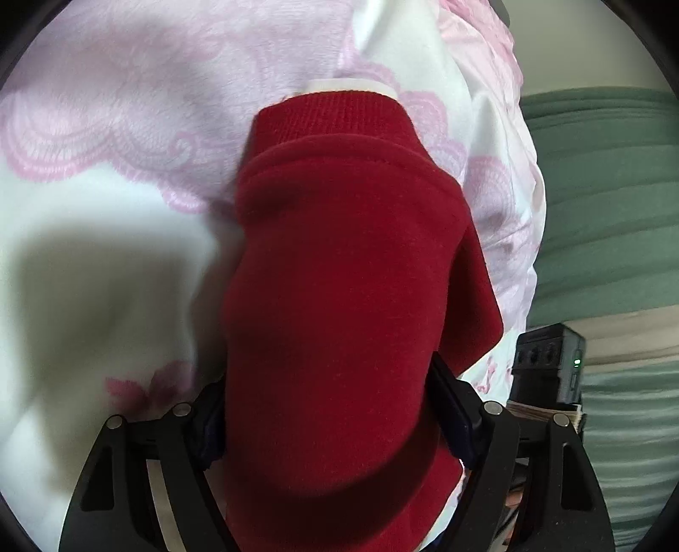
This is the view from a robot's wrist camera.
Question: Compare the depth of the surface at (238, 77) and the surface at (440, 416). Which is farther?
Answer: surface at (440, 416)

Question: Give me the depth of the surface at (165, 345). [cm] Number only.
Answer: 8.0

Question: Which one is less deep in the scene, the surface at (538, 309) or the surface at (387, 246)?
Answer: surface at (387, 246)

